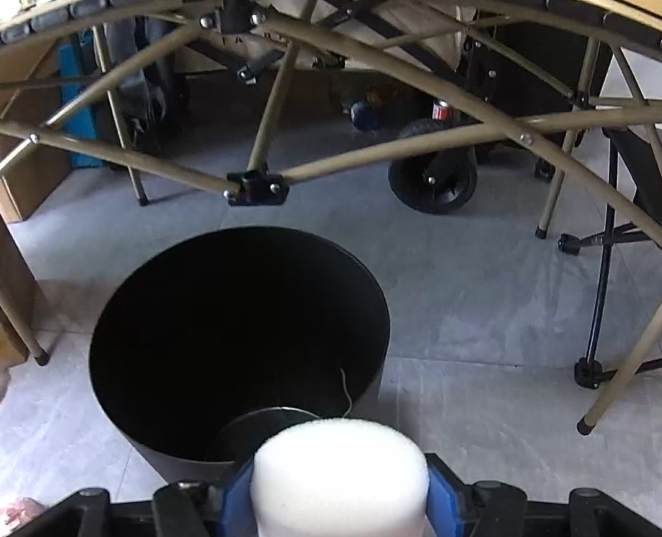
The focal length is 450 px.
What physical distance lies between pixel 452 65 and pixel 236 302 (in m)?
0.579

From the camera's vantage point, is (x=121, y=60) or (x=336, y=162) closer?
(x=336, y=162)

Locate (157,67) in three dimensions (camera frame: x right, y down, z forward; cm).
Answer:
(-32.2, -39.4, 75.8)

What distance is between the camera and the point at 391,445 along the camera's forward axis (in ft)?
0.400

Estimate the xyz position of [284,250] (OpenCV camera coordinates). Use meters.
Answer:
(-0.040, -0.016, 0.391)

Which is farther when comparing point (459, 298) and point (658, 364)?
point (459, 298)

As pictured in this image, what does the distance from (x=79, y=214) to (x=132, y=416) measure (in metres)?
0.772

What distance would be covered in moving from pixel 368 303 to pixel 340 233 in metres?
0.479

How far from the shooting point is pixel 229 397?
50.7 cm

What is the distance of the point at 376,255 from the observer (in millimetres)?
773

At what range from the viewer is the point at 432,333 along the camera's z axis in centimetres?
64.6

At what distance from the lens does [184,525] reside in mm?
70

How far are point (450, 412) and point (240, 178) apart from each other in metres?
0.389

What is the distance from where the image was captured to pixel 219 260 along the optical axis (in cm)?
39.5

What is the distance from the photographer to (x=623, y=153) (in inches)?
21.50

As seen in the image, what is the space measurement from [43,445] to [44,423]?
1.44 inches

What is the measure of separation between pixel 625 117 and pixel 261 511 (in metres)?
0.335

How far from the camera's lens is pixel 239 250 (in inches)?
15.53

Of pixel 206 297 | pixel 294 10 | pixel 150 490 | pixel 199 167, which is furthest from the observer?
pixel 199 167

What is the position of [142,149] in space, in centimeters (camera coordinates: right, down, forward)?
(-38.2, -25.7, 85.8)

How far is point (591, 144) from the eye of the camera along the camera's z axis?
3.671 ft

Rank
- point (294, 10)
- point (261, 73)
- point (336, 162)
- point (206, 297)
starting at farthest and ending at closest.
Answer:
point (261, 73)
point (294, 10)
point (206, 297)
point (336, 162)

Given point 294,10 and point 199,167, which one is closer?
point 294,10
